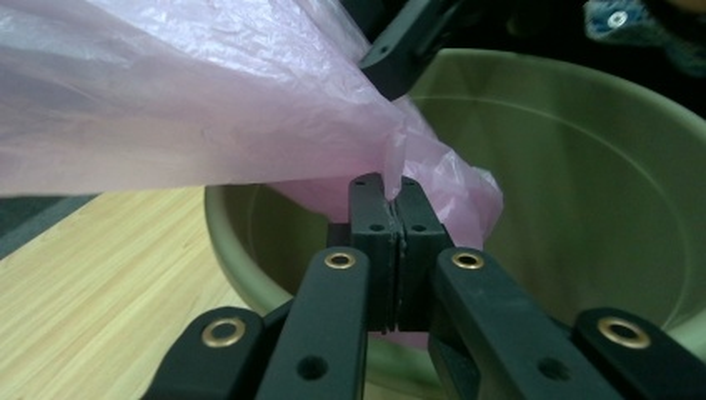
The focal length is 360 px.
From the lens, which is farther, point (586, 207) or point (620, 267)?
point (586, 207)

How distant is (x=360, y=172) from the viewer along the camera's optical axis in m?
0.130

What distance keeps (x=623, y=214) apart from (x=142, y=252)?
1.408 feet

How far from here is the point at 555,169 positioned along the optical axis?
0.232 meters

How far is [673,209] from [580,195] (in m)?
0.057

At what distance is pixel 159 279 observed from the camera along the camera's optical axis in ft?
1.196

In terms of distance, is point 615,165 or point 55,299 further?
point 55,299

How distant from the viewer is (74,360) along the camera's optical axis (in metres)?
0.305

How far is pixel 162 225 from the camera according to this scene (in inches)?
16.65

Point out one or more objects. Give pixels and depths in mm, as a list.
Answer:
- green bin (581, 192): 219 mm
- bag (167, 100): 93 mm

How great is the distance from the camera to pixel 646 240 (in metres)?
0.176

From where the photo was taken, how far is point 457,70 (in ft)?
0.822

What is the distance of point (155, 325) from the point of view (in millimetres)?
325

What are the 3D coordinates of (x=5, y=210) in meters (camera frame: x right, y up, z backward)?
(-1.469, -0.044, -1.518)

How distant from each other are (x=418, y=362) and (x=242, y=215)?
109 millimetres

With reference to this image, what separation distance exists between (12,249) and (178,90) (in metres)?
1.773

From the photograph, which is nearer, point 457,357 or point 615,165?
point 457,357

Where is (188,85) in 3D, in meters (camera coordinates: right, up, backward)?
(-0.043, 0.030, -0.093)
